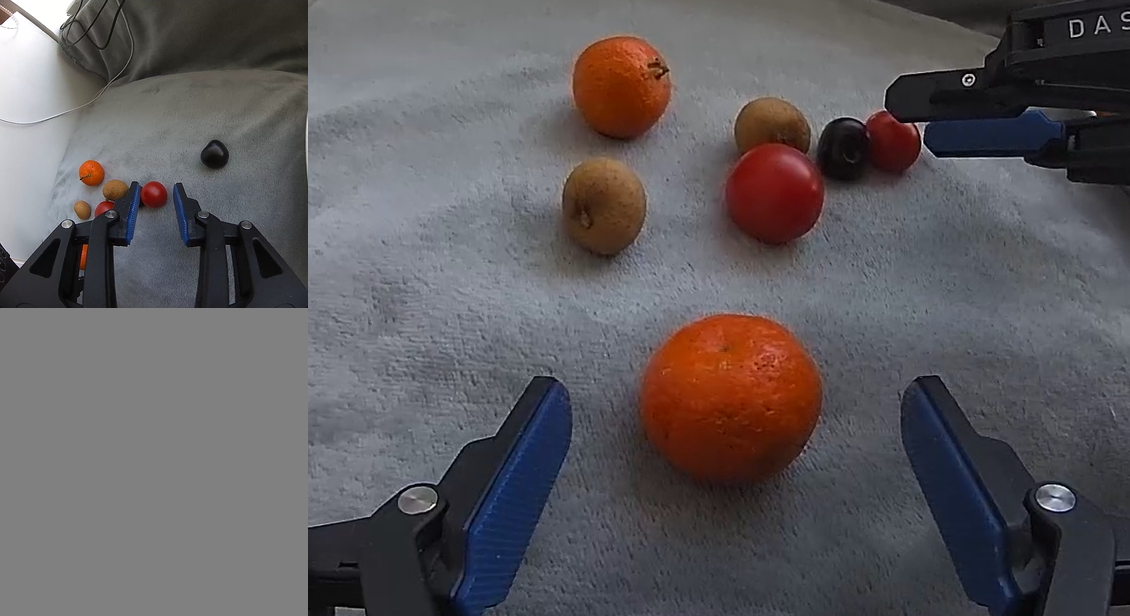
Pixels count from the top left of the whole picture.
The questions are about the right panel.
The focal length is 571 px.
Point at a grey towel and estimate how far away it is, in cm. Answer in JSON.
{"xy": [332, 287], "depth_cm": 13.1}
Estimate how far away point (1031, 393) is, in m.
0.162
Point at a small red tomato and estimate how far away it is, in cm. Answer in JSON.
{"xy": [894, 141], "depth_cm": 21.7}
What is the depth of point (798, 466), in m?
0.134
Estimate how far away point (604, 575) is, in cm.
10.4
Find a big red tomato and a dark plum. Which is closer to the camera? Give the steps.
Big red tomato: pixel (774, 191), depth ≈ 17.5 cm
Dark plum: pixel (843, 148), depth ≈ 21.0 cm
Depths: 17.5 < 21.0
Closer: big red tomato
